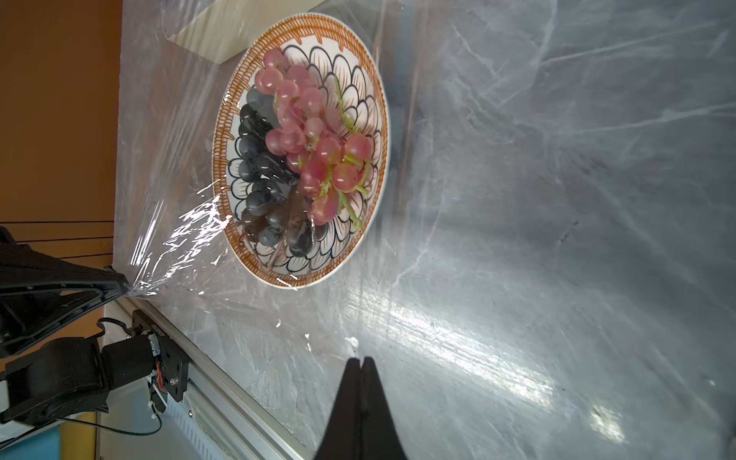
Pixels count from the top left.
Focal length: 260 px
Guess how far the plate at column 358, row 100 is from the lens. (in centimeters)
~19.9 centimetres

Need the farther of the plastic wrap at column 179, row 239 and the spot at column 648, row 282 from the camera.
The plastic wrap at column 179, row 239

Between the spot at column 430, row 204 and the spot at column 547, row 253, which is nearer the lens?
The spot at column 547, row 253

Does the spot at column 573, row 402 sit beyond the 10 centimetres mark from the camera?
Yep

